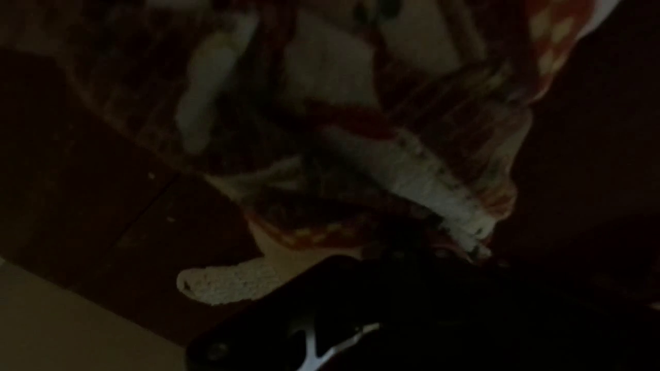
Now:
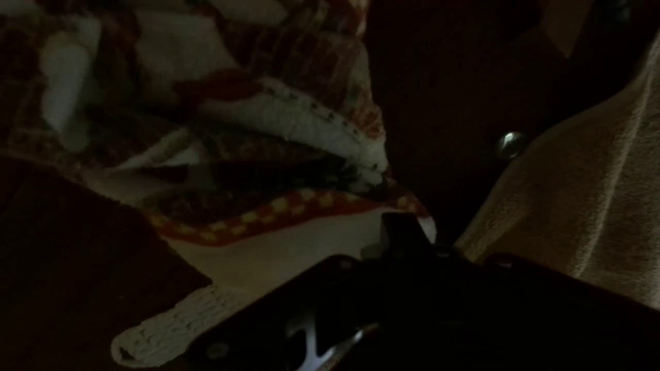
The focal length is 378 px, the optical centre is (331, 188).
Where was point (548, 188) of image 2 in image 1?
out of view
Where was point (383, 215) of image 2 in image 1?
moved
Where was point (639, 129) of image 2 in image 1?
out of view
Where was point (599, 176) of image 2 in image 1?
out of view
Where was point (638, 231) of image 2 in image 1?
out of view
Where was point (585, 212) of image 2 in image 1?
out of view
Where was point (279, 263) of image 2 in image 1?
hidden
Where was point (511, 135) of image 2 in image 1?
out of view
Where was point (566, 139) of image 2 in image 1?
out of view
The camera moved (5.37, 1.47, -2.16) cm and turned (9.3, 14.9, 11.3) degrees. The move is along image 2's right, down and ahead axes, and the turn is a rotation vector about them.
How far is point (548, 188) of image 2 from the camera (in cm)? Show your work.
In image 1: out of view, so can't triangulate
Depth by eye ≈ 23.6 cm
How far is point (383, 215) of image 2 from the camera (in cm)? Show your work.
In image 1: it moved, so can't triangulate
Depth by eye ≈ 16.3 cm
